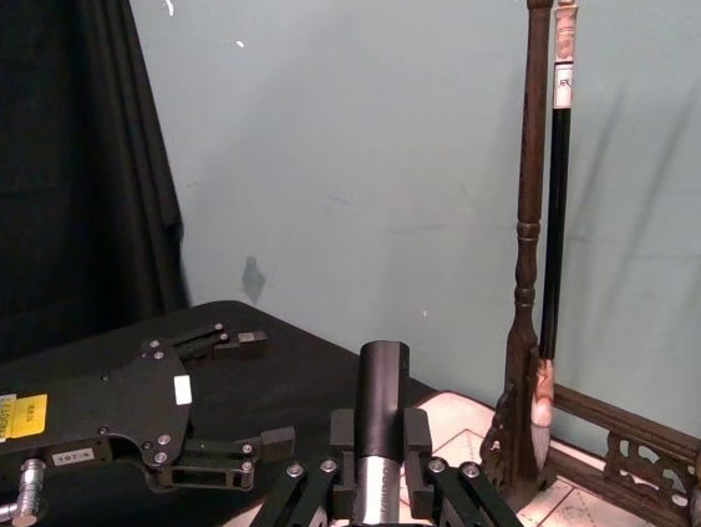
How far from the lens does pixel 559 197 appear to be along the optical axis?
24.5cm

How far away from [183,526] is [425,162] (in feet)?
1.163

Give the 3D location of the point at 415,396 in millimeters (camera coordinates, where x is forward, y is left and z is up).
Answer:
(483, -64, -132)

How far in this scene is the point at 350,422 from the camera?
15.8 centimetres

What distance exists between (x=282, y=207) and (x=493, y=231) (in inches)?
12.02

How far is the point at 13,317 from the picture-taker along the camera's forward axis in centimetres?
75.4

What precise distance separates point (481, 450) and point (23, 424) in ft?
0.839

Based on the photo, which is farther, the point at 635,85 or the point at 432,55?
the point at 432,55

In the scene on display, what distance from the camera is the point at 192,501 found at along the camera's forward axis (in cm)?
36.8

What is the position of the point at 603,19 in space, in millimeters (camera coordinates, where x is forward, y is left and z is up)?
(317, -165, 159)

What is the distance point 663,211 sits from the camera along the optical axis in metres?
0.317

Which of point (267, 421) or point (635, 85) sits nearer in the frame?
point (635, 85)

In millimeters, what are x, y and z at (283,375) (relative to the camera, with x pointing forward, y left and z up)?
(540, 74, -124)

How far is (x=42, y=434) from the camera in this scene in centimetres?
23.8

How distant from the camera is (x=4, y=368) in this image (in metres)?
0.617

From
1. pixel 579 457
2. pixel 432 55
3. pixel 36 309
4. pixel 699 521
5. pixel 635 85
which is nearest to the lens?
pixel 699 521

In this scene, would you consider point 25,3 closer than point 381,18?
No

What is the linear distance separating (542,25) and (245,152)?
481mm

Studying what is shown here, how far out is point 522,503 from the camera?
333 mm

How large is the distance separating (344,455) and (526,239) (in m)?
0.179

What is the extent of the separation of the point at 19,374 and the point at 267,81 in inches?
18.39

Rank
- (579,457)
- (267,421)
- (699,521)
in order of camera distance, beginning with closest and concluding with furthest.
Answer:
1. (699,521)
2. (579,457)
3. (267,421)

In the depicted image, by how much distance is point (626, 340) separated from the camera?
35.3 cm
